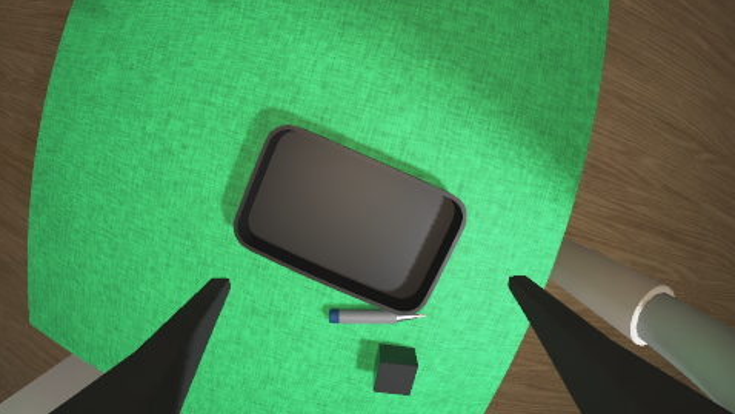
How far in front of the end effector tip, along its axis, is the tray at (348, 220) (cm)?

26.4 cm.

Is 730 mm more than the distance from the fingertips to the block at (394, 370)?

Yes.

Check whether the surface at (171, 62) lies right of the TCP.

No.

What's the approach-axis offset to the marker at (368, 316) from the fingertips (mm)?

230 mm.

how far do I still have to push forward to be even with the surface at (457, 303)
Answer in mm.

240 mm.

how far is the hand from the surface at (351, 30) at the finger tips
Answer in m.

0.327 m.

